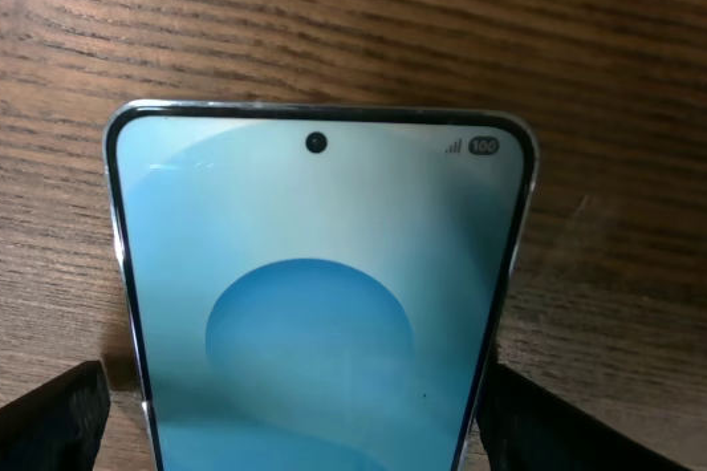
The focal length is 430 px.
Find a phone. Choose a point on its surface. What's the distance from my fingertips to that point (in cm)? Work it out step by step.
Where the fingertips would meet: at (295, 386), depth ≈ 9.5 cm
Phone: at (317, 220), depth ≈ 7.8 cm
Ahead = object depth − fingertip depth = 7.8 − 9.5 = -1.7 cm
Right of the fingertips ≈ 0.4 cm
Down from the fingertips ≈ -3.6 cm
Total distance = √(ahead² + right² + down²) = √((-1.7)² + 0.4² + (-3.6)²) = 4.0 cm
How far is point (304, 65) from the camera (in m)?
0.073
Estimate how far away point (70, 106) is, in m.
0.077
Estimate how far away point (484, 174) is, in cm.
7.5
